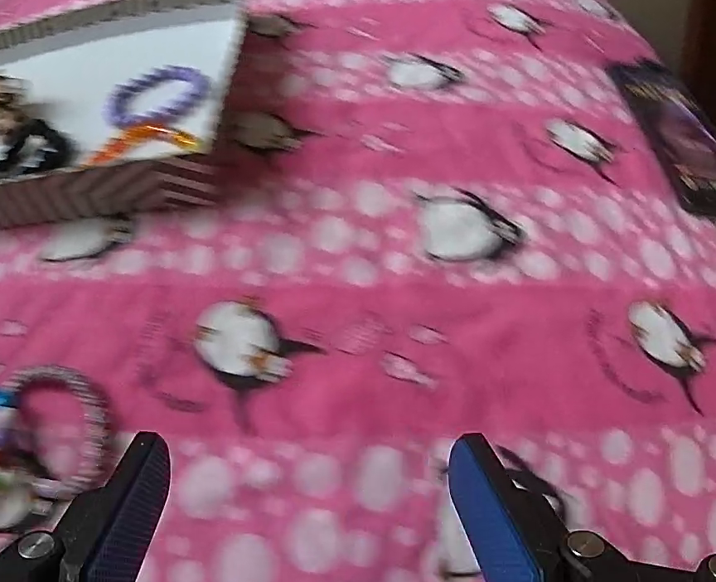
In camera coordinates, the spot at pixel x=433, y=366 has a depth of 8 inches.
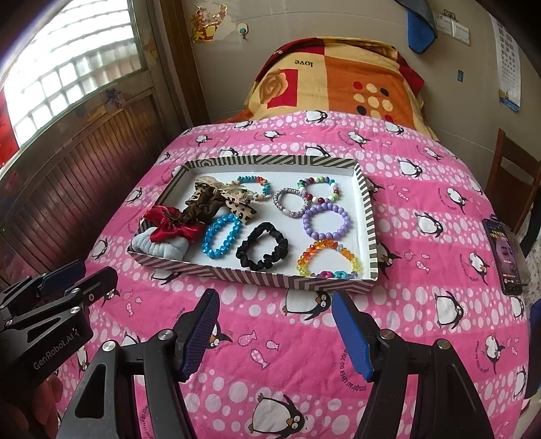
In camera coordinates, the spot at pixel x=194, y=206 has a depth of 12 inches.
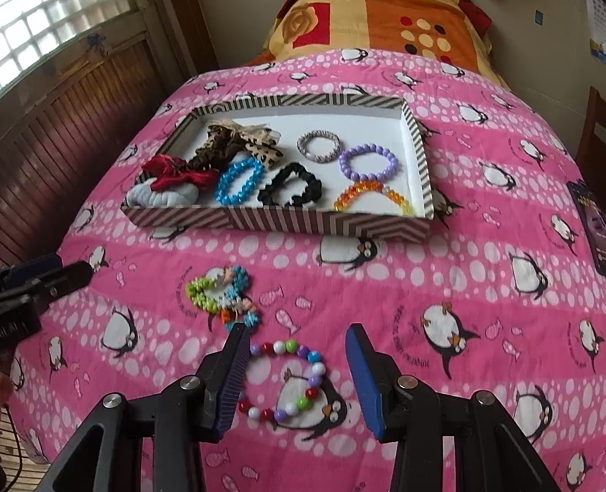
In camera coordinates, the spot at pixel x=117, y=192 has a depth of 13 inches.
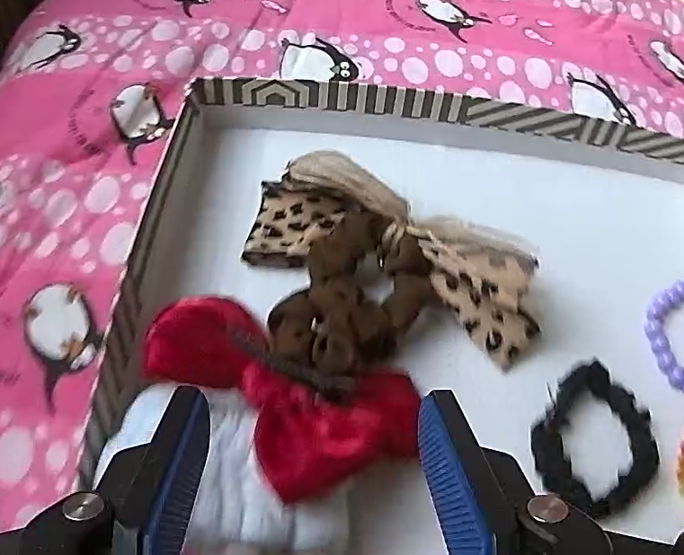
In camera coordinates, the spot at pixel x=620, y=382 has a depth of 9 inches.
